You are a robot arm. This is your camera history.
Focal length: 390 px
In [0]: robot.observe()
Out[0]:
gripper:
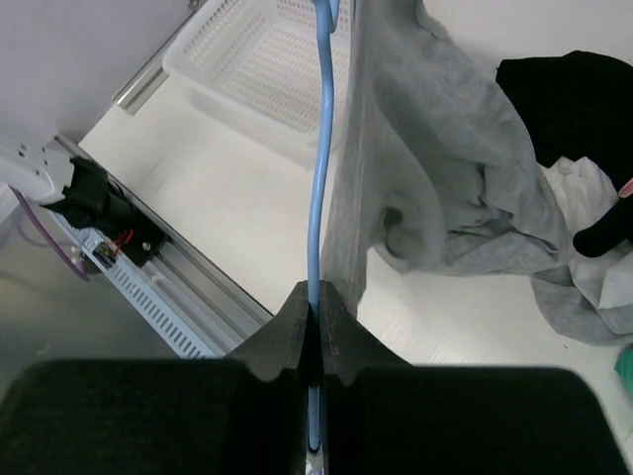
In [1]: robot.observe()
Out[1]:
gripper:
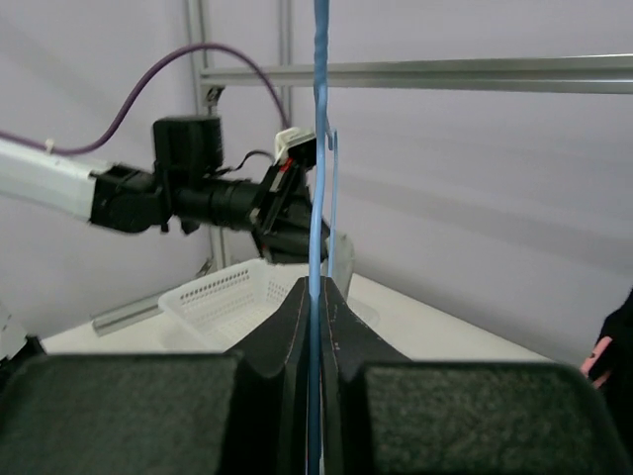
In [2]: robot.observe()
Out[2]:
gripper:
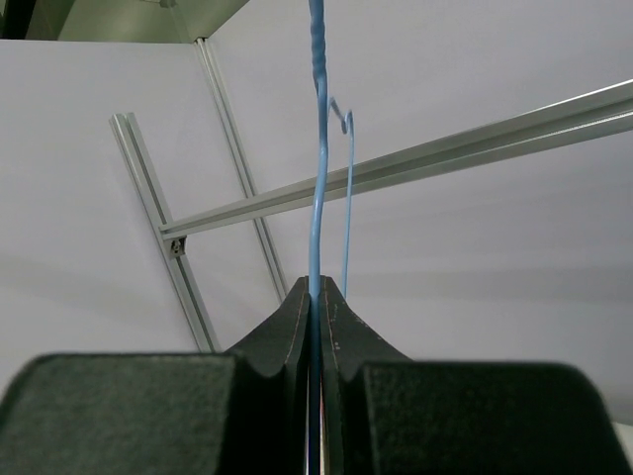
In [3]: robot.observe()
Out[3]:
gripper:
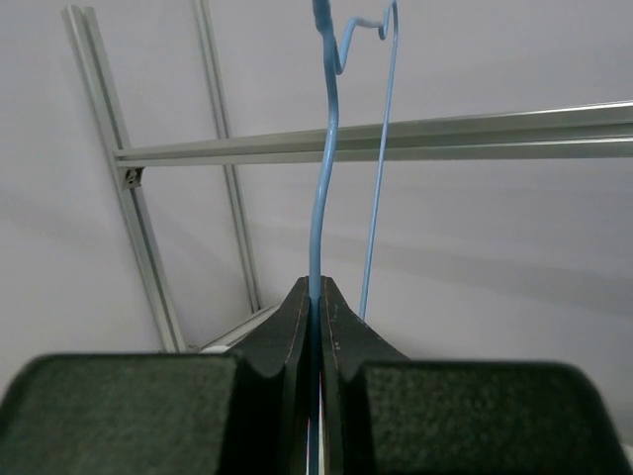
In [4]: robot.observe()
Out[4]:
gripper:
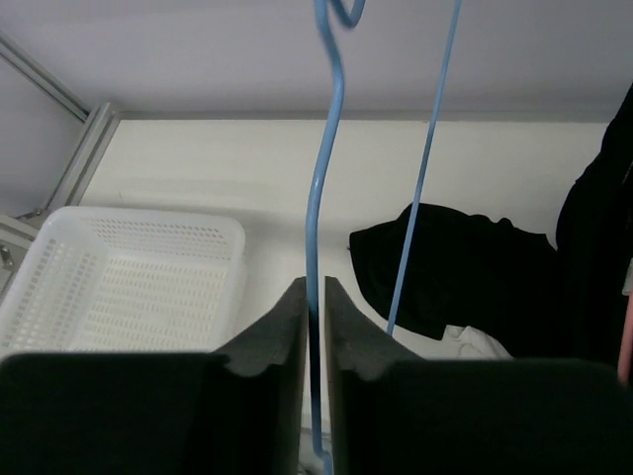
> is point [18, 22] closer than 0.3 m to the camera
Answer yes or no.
no
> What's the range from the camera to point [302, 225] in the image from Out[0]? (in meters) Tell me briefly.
Its depth is about 0.570 m.
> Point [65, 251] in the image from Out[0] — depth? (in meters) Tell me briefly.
Looks like 0.682 m.
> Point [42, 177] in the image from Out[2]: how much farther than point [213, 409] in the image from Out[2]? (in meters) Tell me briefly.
It's 0.706 m farther away.
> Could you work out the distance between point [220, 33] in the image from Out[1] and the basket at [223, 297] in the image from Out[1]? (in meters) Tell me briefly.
0.616 m or so.
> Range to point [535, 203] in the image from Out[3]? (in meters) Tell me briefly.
Estimated at 0.589 m.
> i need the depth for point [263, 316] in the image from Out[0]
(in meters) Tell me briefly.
Depth: 0.538 m.
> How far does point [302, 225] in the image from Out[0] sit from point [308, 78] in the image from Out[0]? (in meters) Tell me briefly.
Roughly 0.270 m in a straight line.
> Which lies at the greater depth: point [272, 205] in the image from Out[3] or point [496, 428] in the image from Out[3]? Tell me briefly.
Point [272, 205] in the image from Out[3] is further away.
